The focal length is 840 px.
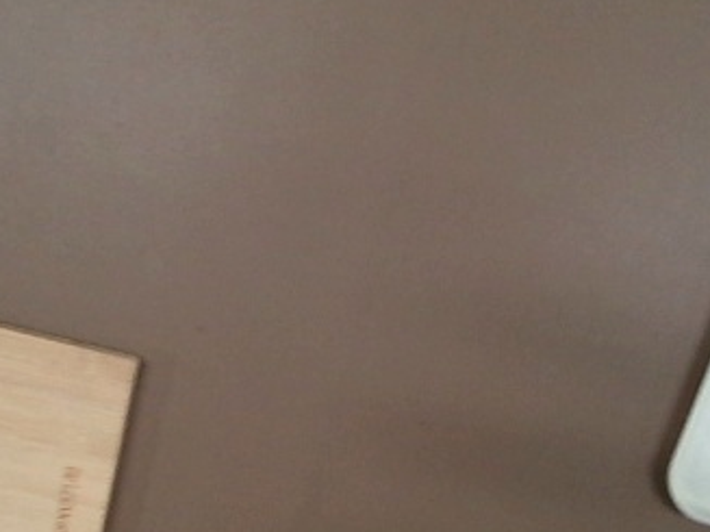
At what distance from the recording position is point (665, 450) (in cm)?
59.9

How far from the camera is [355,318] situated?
0.582 metres

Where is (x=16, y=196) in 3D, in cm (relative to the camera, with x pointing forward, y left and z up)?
(56.5, 22.9, 4.7)

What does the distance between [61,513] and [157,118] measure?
0.919ft

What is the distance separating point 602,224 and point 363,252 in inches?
6.51

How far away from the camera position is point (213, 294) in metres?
0.576

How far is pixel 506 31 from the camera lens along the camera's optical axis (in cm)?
57.0

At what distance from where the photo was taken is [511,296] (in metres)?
0.585

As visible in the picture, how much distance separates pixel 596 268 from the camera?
1.922ft

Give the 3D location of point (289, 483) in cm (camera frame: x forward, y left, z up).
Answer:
(58.9, 4.6, -15.4)

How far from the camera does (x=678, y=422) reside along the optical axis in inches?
23.52

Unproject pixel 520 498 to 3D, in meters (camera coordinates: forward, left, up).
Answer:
(0.597, -0.118, -0.166)

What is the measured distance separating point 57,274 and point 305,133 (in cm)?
19.4

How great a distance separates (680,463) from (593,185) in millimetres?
207

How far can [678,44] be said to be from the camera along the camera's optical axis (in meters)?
0.575

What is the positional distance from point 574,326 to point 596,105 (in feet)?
0.498

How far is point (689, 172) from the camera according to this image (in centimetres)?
58.3

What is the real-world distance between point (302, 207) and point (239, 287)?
0.070m
